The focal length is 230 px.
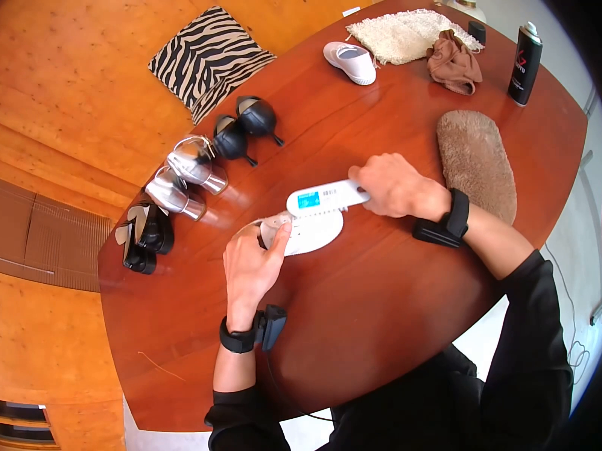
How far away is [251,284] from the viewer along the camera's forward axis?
0.826 feet

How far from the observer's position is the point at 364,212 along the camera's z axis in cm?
33.9

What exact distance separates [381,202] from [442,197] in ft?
0.245

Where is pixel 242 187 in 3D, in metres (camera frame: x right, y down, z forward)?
(-0.118, -0.078, 0.455)

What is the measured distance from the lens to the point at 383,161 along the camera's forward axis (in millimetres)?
261

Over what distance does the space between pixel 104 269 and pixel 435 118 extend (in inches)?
41.70

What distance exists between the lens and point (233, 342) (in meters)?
0.244

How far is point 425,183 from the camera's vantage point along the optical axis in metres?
0.232

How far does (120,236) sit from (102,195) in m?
1.470

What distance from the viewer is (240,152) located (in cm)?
37.6

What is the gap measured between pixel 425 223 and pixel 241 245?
229 millimetres

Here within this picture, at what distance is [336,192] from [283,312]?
0.177 m

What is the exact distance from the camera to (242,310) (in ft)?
0.812

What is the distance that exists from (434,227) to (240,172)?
0.375 metres

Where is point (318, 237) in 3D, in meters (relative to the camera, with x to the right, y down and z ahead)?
(0.025, 0.018, 0.340)

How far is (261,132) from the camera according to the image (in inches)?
14.32

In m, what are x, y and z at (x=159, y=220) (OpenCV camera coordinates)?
(-0.322, -0.013, 0.459)

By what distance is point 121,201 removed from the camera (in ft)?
4.859

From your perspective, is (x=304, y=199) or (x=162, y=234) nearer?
(x=304, y=199)
